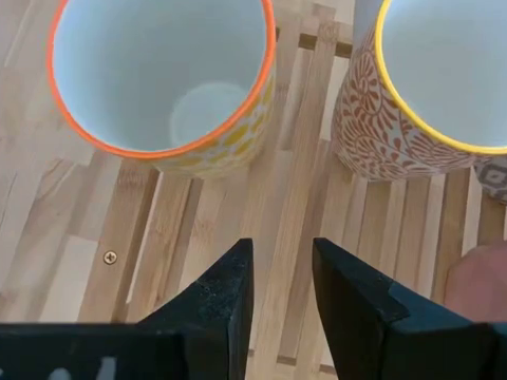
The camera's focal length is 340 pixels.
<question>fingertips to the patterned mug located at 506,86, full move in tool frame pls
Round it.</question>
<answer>right 10 centimeters, then up 5 centimeters, then forward 6 centimeters</answer>
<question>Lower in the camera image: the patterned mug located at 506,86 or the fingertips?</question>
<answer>the fingertips</answer>
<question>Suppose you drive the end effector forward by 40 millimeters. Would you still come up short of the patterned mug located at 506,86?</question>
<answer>yes</answer>
